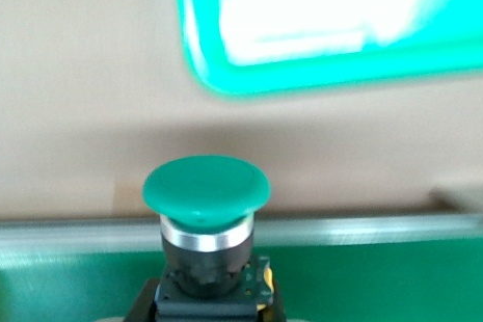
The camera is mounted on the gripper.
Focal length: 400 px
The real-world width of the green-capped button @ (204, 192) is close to 3.8 cm.
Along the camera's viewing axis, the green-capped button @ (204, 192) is 12.0 cm out.
